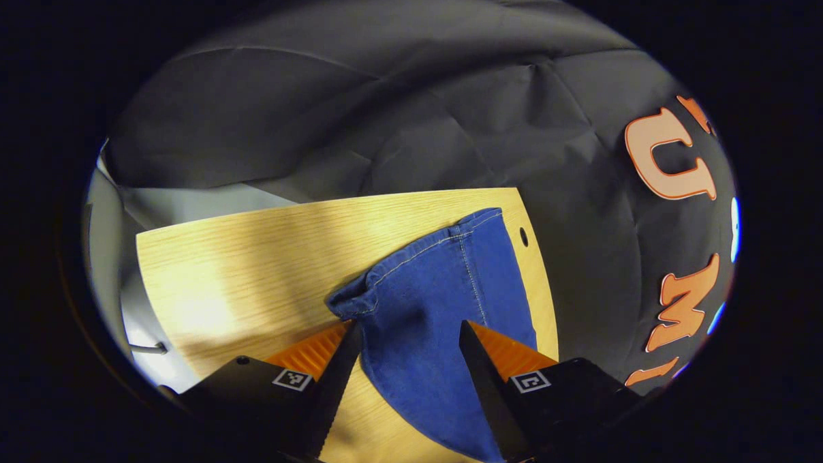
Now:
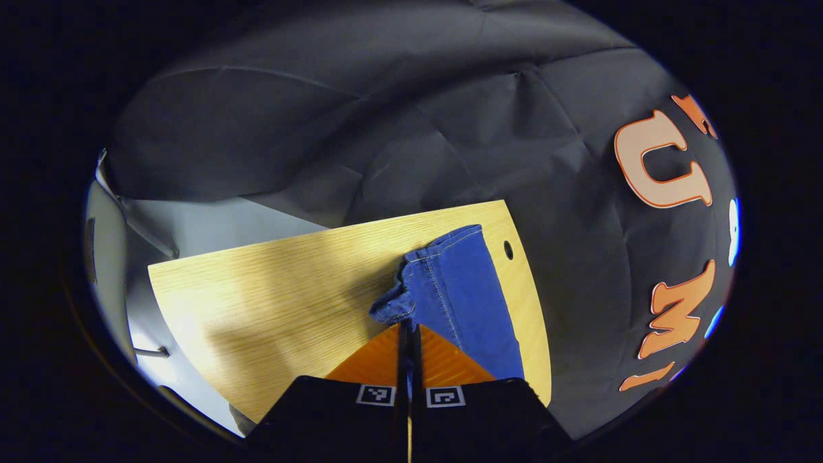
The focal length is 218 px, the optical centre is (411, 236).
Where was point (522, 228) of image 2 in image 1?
[534, 216]
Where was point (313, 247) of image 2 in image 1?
[343, 215]
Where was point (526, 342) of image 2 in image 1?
[541, 332]
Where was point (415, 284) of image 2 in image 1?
[446, 265]
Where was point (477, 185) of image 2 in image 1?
[490, 173]
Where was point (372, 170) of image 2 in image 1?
[382, 156]
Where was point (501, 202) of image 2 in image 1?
[514, 189]
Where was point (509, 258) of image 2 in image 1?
[525, 245]
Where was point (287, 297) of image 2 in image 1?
[313, 272]
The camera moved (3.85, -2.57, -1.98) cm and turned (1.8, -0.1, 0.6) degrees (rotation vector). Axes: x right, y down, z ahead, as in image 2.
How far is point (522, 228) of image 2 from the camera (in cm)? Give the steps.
Same point in image 1: (534, 216)
Lens distortion: too large to triangulate
Estimated depth ≈ 66.7 cm
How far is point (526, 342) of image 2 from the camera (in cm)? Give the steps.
Same point in image 1: (541, 332)
Lens distortion: too large to triangulate
Estimated depth ≈ 49.7 cm
